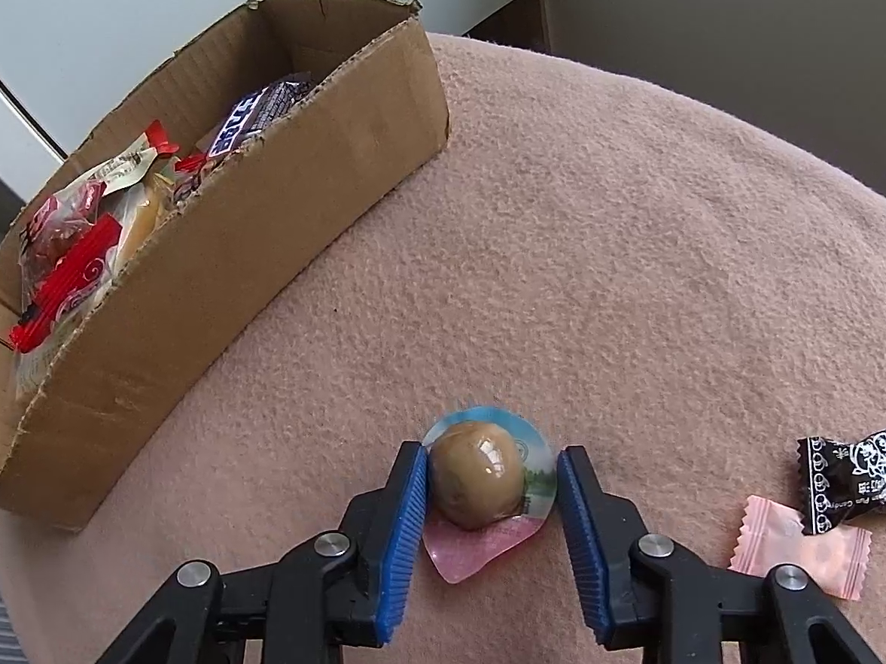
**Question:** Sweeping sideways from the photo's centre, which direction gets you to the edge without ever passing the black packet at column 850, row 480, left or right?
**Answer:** Left

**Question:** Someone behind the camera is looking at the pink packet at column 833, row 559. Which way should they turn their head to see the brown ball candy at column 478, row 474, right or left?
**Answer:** Left

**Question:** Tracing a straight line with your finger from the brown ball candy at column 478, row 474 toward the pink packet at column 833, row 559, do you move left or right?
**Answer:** Right

